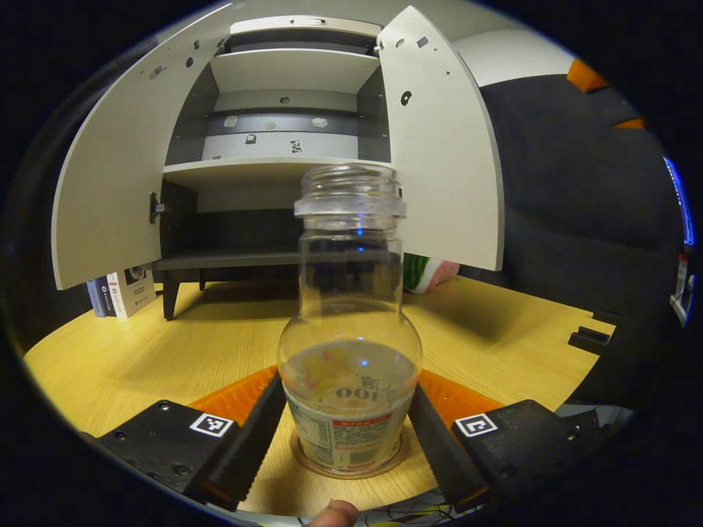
Looking at this photo, what's the depth of the spot at pixel (428, 405)? Use cm. Leave out the unit.
9.0
Which is nearest the camera out of the spot at pixel (521, 289) and the spot at pixel (471, 290)?
spot at pixel (471, 290)
How much more remote from the camera is the spot at pixel (455, 339) than the spot at pixel (389, 199)? Use cm. Leave out the unit.
24.3
depth of the spot at pixel (346, 170)
Use cm. Leave out the unit.
8.4
